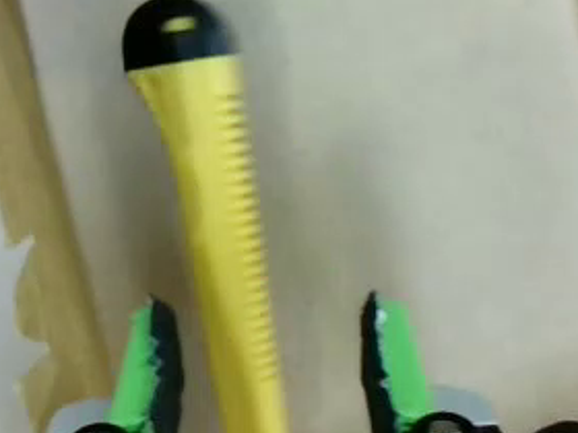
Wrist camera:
In camera coordinates, pixel [574, 289] has a depth of 0.255 m.
In camera coordinates, pixel [13, 244] has a depth of 0.148 m.
In camera coordinates, pixel [248, 69] has a depth of 0.227 m.
In camera coordinates, pixel [370, 97] has a depth of 0.234 m.
In camera coordinates, pixel [176, 155] has a depth of 0.192 m.
